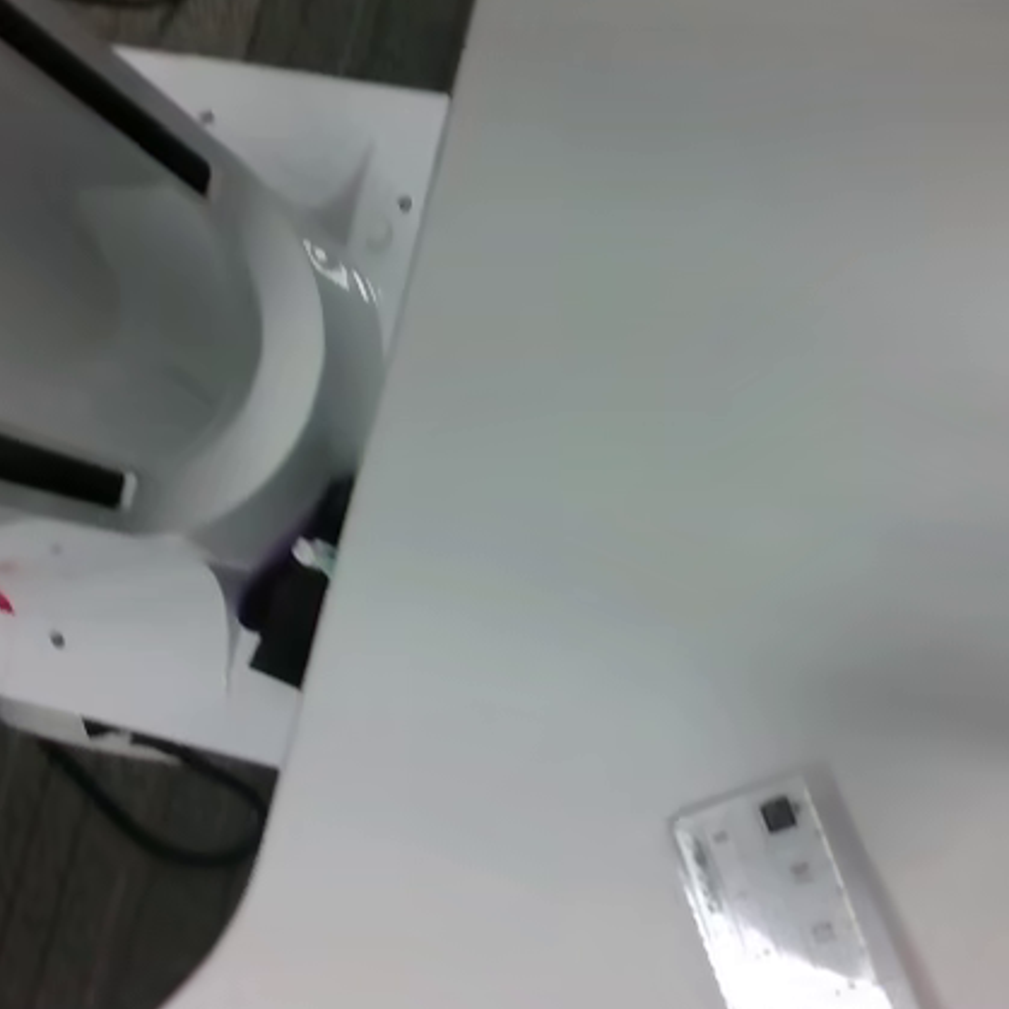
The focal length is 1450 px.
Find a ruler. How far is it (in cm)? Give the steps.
Pixel: (805, 911)
Edges: (714, 969), (887, 903)
Span in the image = √((887 − 714)² + (969 − 903)²) = 185 px
True span ≈ 3.1 cm
Depth = focal length × true span ÷ span in the image = 1450 × 3.1 ÷ 185 = 24.3 cm
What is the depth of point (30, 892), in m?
1.14
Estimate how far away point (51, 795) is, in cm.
115.0
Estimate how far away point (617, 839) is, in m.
0.26
